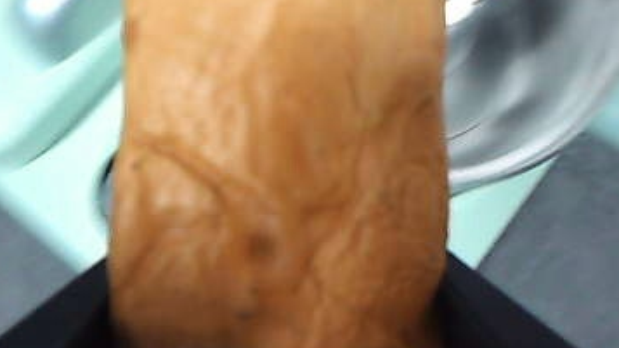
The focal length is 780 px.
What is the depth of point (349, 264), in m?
0.098
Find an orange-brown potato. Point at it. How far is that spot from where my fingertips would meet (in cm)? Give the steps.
Where the fingertips would meet: at (278, 274), depth ≈ 12.3 cm
Orange-brown potato: at (280, 158), depth ≈ 9.5 cm
Forward = object depth − fingertip depth = 9.5 − 12.3 = -2.8 cm
Right of the fingertips ≈ 0.0 cm
Down from the fingertips ≈ -2.1 cm
Straight-line distance = √(forward² + right² + down²) = √((-2.8)² + 0.0² + (-2.1)²) = 3.5 cm
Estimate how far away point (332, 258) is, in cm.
9.7
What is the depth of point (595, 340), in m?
0.401
